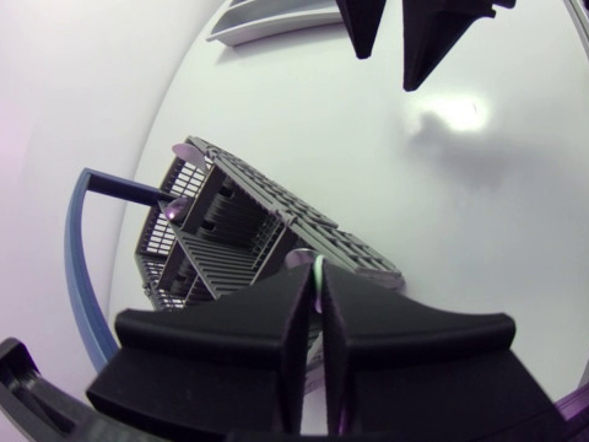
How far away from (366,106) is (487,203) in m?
0.165

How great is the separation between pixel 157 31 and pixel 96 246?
614 millimetres

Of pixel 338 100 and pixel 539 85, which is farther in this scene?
pixel 338 100

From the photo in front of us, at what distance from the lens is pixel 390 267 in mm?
214

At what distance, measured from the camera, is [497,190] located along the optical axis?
185 millimetres

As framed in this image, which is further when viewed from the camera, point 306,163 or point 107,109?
point 107,109

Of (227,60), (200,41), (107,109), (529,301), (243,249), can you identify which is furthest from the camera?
(200,41)

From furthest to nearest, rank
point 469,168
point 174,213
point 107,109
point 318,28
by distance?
point 107,109 > point 318,28 > point 174,213 > point 469,168

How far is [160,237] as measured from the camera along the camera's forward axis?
28.7cm

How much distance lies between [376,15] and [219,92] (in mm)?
376

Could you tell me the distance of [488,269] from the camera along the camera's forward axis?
0.180 metres

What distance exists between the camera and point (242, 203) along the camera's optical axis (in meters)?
0.259

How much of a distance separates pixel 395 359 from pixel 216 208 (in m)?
0.224

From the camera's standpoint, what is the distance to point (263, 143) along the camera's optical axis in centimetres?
36.0

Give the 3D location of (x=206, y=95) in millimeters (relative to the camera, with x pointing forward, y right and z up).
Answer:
(501, -181, 249)

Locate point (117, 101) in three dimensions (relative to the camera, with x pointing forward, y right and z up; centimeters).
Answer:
(56.9, -47.0, 29.7)

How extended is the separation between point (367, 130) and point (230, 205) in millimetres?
158

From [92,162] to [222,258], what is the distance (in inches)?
22.63

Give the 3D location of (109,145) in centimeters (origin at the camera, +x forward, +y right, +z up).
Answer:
(58.3, -48.0, 18.2)

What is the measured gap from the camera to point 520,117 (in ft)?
0.578

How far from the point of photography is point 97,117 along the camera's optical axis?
53.7cm

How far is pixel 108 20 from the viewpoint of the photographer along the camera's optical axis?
465 millimetres
